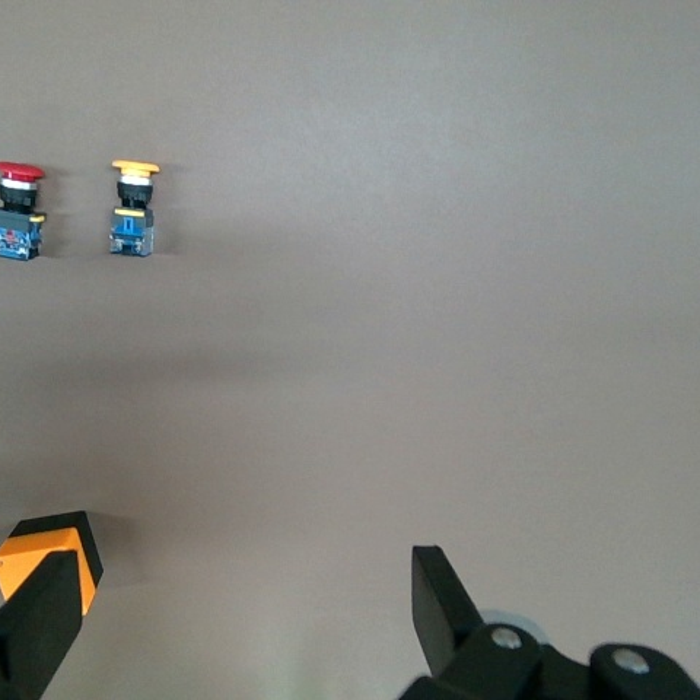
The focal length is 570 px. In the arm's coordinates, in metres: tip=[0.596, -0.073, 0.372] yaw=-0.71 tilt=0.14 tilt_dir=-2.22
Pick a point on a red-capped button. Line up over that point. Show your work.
Red-capped button: at (15, 171)
Going straight down, the gripper lands at: (263, 314)
Error right in the image ~ -0.200 m
Error up in the image ~ 0.129 m
Image right, in the arm's axes = (cos(yaw), sin(yaw)) = (cos(-0.71), sin(-0.71)) = (0.758, -0.652)
Image up, in the arm's axes = (-sin(yaw), cos(yaw)) = (0.652, 0.758)
Move = error right * image right + error up * image up = -0.200 * (0.758, -0.652) + 0.129 * (0.652, 0.758) = (-0.067, 0.228) m
Target = tip + move = (0.596, -0.073) + (-0.067, 0.228) = (0.529, 0.155) m
Length of the move = sqrt((-0.067)**2 + 0.228**2) = 0.238 m
Already lined up (within 0.02 m)? 0.238 >= 0.02, so no
